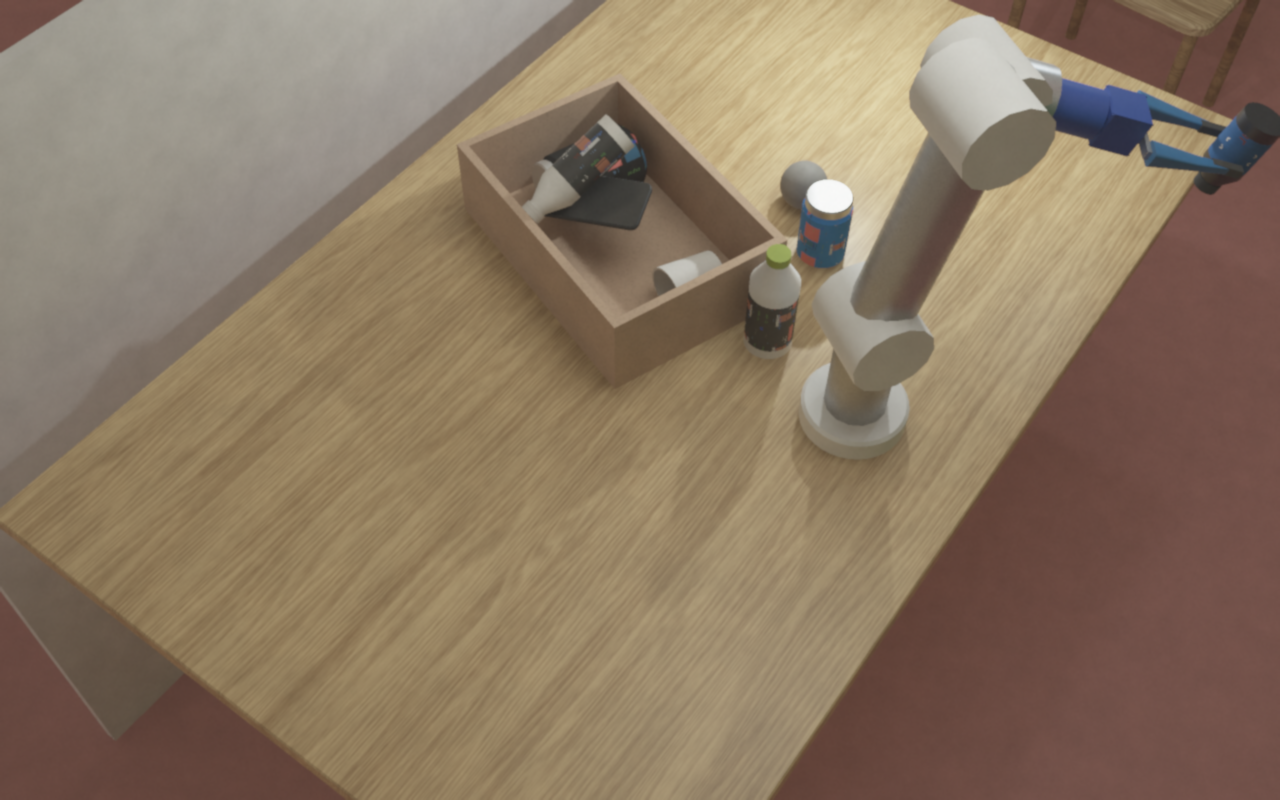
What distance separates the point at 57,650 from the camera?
2.064 meters

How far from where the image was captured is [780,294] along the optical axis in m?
1.658

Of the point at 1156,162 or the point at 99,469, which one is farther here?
the point at 99,469

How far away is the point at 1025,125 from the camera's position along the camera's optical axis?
1287 millimetres

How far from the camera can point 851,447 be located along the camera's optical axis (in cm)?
163.6

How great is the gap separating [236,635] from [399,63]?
3.105 feet

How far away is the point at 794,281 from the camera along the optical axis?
5.455ft

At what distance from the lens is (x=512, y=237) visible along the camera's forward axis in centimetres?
179.1

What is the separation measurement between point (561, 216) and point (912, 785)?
115.8cm

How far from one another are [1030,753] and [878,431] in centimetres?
95.5

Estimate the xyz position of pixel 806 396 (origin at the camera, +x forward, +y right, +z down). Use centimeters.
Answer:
(167.3, 20.4, -0.4)

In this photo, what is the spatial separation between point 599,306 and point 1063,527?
1318 mm

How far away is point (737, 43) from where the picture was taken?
2128 mm

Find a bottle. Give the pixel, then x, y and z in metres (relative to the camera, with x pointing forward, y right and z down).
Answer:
(579, 168), at (1.738, -0.077, -0.294)

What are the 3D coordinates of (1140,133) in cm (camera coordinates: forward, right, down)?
(150.1, 54.9, -29.2)

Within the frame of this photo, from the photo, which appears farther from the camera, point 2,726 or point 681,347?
point 2,726

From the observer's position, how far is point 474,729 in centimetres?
144.8

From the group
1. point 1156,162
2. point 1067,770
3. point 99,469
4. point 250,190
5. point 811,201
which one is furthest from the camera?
point 1067,770
